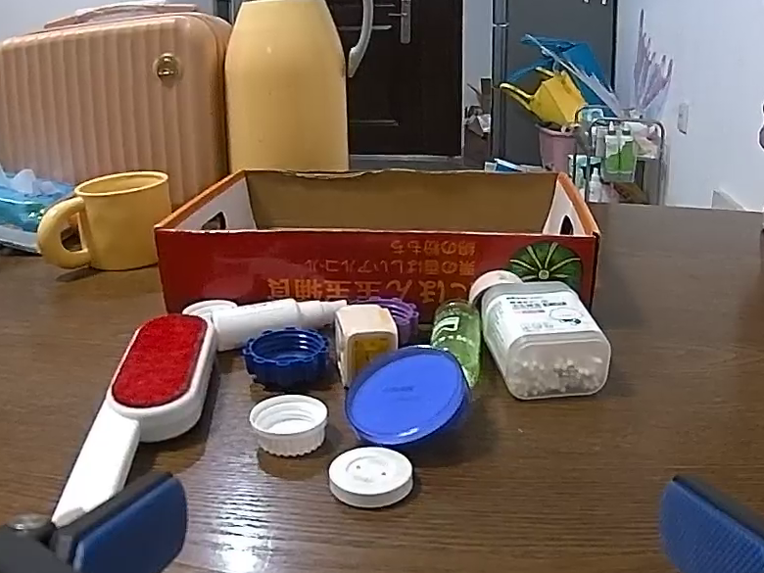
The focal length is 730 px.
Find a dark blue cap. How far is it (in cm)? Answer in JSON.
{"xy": [405, 398], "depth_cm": 38.0}
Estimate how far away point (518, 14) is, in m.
3.05
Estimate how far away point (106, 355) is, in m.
0.48
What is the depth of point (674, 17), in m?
2.06
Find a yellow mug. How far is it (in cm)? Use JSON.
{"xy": [111, 213], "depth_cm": 62.7}
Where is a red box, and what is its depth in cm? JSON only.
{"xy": [323, 234], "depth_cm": 50.6}
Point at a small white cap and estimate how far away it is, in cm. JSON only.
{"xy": [366, 478], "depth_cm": 34.0}
